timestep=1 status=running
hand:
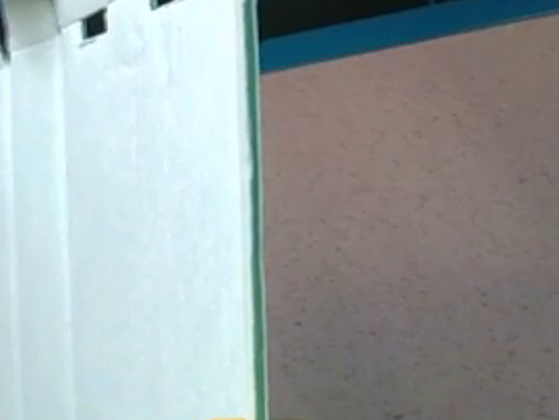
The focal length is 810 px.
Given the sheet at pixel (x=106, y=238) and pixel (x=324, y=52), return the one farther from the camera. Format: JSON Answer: {"value": "pixel (x=324, y=52)"}
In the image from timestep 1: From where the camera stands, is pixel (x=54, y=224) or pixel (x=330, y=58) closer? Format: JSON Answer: {"value": "pixel (x=54, y=224)"}
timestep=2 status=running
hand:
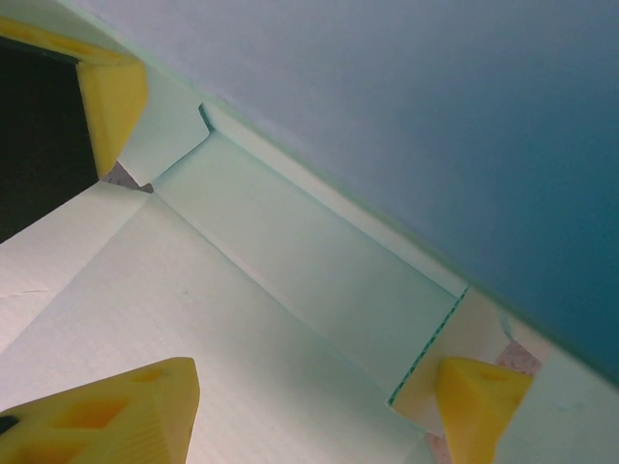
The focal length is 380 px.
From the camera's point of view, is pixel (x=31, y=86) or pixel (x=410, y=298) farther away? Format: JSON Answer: {"value": "pixel (x=410, y=298)"}
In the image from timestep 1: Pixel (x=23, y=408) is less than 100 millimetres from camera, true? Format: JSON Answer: {"value": false}
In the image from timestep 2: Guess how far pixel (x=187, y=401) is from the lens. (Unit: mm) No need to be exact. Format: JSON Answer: {"value_mm": 87}
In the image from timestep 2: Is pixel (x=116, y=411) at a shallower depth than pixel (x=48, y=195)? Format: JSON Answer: {"value": true}
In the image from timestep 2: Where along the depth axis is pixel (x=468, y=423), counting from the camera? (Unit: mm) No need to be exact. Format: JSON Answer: {"value_mm": 77}
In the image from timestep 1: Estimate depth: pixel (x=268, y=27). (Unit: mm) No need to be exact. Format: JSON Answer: {"value_mm": 840}
